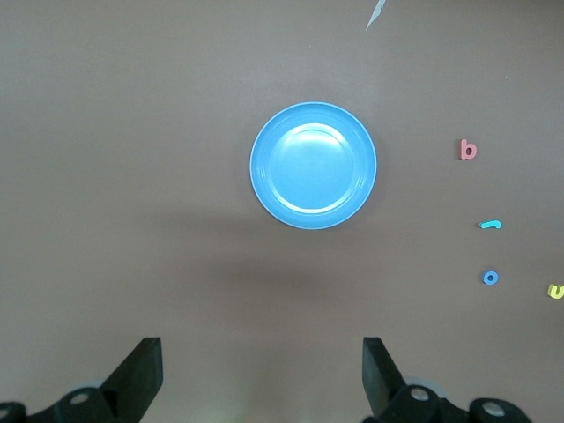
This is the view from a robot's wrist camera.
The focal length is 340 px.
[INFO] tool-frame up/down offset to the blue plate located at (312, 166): up: 10.5 cm
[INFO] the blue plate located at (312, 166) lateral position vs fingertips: right: 5.4 cm
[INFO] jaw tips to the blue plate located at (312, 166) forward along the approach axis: 39.5 cm
